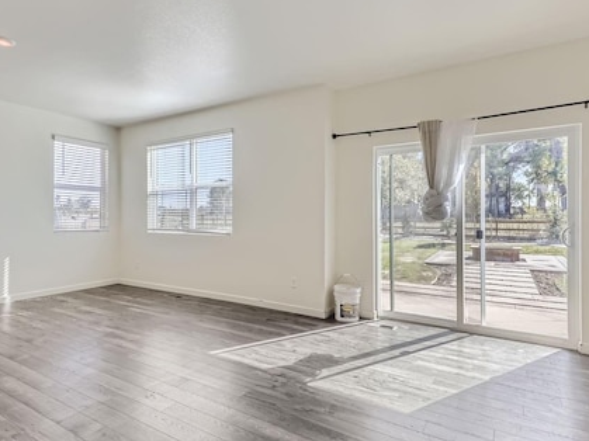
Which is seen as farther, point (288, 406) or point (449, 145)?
point (449, 145)

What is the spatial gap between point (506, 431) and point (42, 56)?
4.53 m

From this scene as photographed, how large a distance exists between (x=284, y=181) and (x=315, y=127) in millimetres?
733

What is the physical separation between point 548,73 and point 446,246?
1753 mm

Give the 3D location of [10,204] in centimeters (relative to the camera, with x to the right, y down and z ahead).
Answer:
(-375, -21, 485)

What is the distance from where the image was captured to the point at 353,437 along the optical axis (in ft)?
6.66

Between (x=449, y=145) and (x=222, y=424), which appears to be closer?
(x=222, y=424)

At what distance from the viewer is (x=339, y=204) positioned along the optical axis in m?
4.61

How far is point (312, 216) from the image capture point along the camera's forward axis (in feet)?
14.8

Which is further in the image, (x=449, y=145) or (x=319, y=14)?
(x=449, y=145)

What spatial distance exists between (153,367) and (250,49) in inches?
109

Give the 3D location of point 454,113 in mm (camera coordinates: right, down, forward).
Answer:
(1559, -1057, 3962)

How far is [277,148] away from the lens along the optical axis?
4727 millimetres

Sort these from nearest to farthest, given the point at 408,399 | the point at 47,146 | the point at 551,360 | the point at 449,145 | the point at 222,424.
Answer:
the point at 222,424, the point at 408,399, the point at 551,360, the point at 449,145, the point at 47,146

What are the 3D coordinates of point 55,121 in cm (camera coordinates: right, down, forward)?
(-345, -142, 535)

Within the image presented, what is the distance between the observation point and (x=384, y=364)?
305 cm

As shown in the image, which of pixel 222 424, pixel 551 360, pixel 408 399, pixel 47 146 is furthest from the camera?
pixel 47 146

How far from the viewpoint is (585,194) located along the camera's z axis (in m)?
3.42

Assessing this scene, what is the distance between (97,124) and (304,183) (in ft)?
12.2

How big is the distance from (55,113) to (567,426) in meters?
6.38

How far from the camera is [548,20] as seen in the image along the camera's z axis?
310 centimetres

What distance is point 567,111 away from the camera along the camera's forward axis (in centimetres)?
349

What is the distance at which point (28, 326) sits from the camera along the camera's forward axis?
3.80 m
